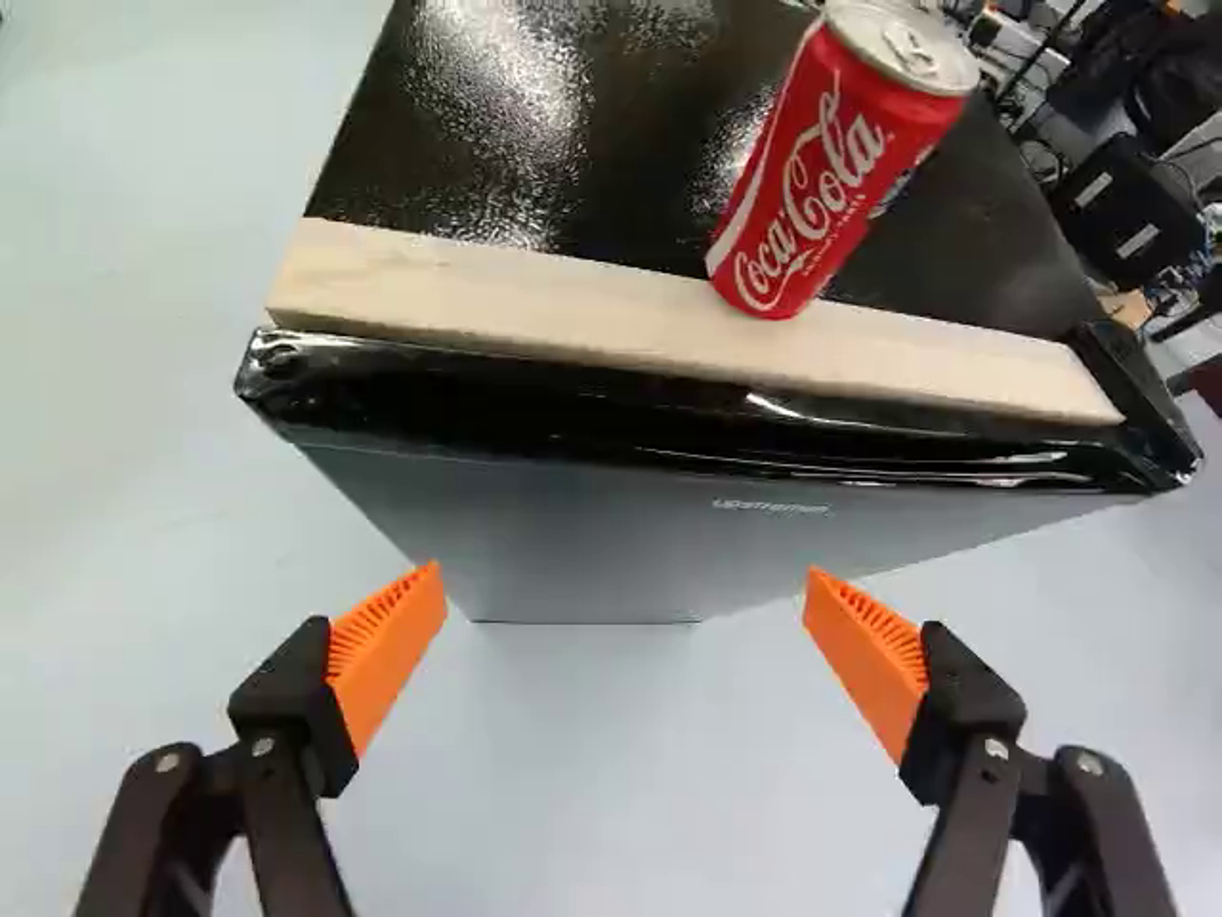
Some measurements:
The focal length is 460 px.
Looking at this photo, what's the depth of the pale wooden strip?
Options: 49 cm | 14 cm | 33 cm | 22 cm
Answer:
22 cm
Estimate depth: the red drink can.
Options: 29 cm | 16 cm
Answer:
16 cm
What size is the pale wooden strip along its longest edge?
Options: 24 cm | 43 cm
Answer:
43 cm
